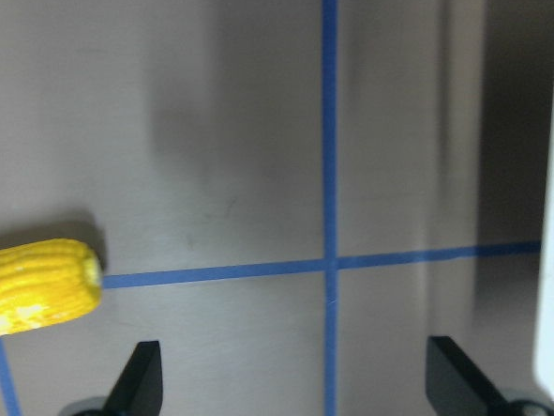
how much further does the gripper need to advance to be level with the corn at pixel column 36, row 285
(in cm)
9.7 cm
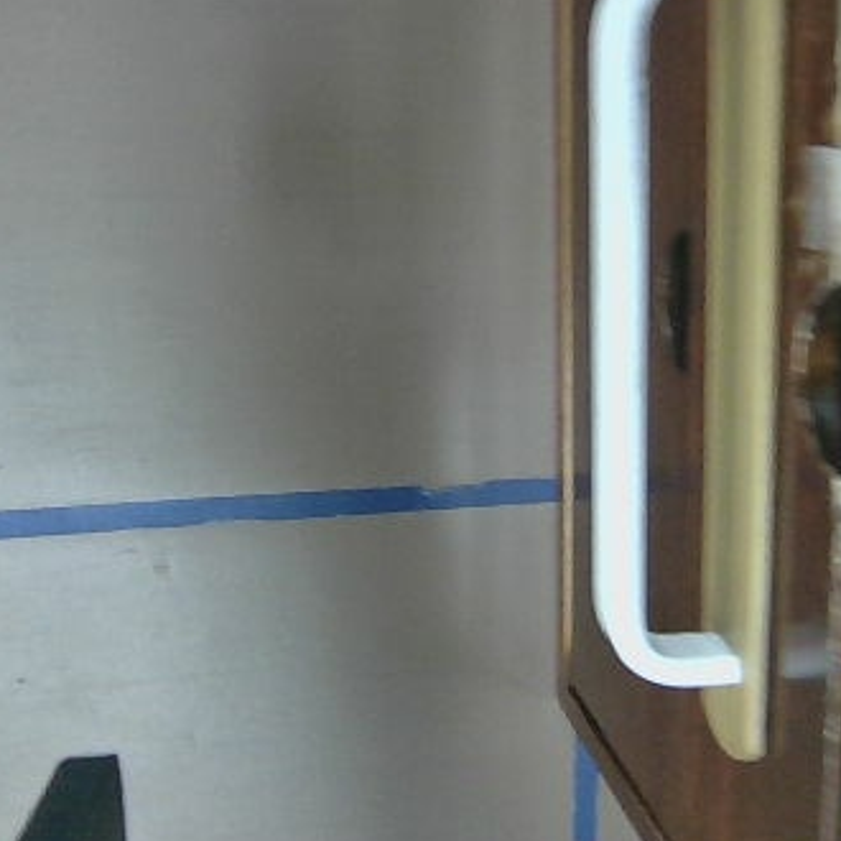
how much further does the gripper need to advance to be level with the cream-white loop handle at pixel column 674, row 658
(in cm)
11.1 cm
